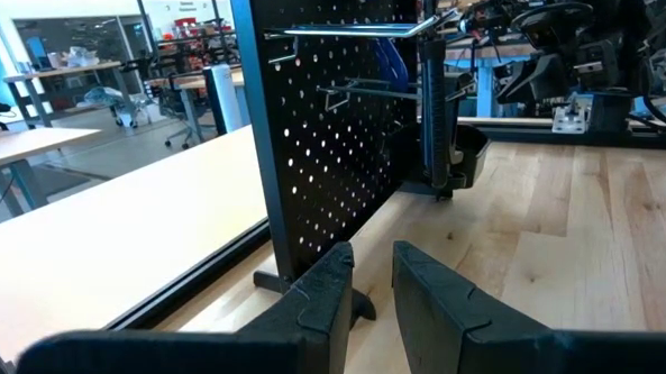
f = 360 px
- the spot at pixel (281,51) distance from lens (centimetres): 26
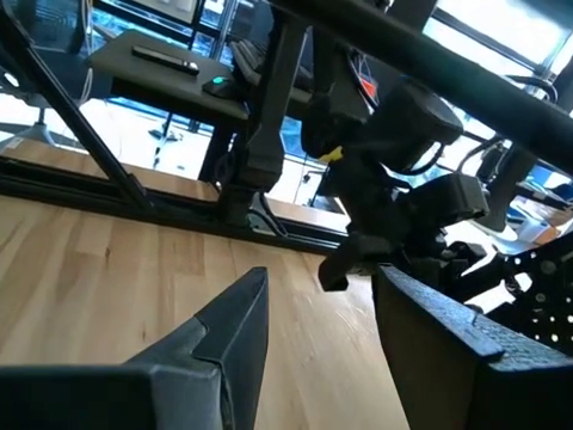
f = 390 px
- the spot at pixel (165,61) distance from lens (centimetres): 97
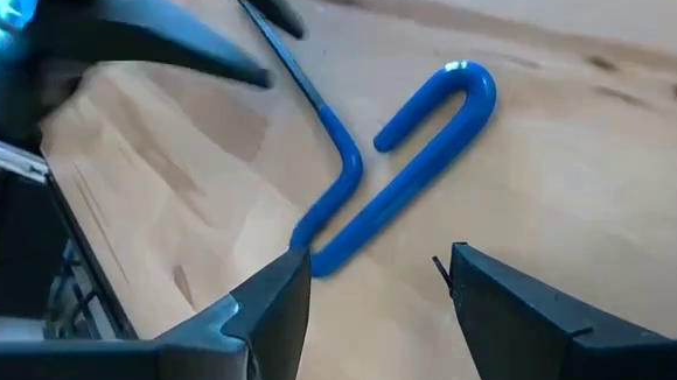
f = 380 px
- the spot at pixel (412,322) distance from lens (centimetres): 13
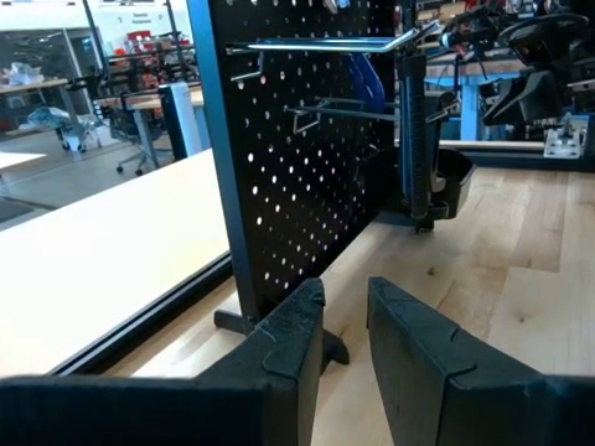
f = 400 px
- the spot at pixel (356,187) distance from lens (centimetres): 45
